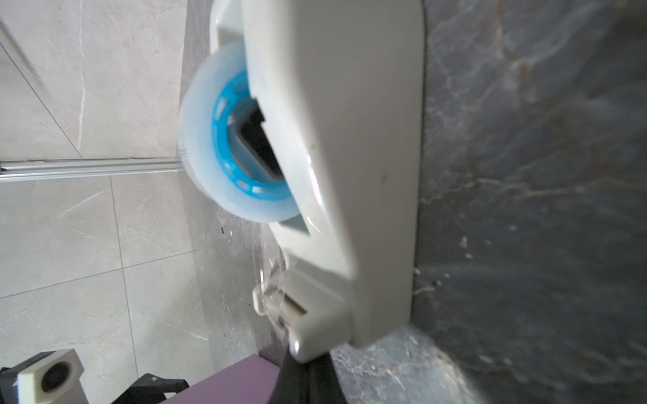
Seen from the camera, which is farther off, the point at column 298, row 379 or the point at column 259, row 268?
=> the point at column 259, row 268
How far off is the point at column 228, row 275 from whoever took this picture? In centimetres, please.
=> 32.0 centimetres
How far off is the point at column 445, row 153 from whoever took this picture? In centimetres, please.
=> 6.7 centimetres
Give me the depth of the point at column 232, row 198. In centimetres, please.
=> 6.0 centimetres
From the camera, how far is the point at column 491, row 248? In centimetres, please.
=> 6.1 centimetres
